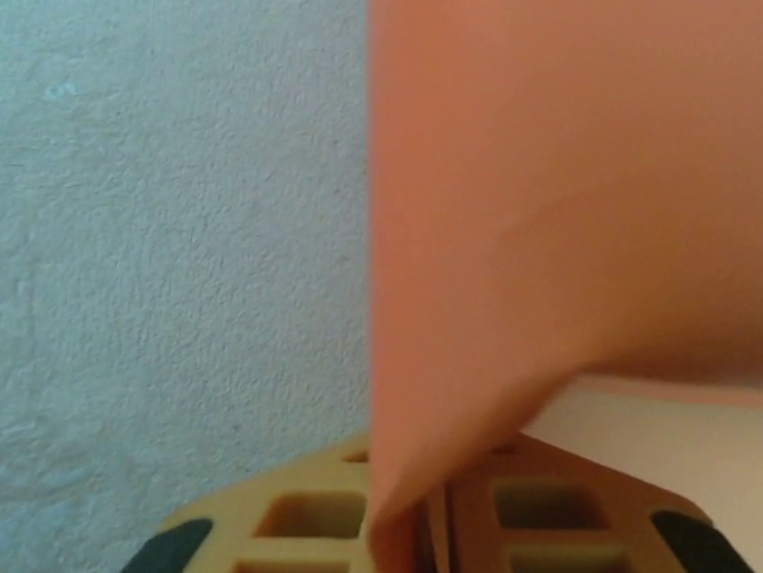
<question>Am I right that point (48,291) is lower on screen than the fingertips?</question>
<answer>no</answer>
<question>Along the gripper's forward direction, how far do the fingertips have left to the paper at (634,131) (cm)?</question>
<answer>3.7</answer>
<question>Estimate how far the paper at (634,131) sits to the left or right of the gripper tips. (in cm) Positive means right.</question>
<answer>3.7</answer>
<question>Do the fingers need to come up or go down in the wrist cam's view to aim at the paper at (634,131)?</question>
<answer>up</answer>
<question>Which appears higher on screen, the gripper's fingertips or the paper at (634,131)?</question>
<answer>the paper at (634,131)</answer>
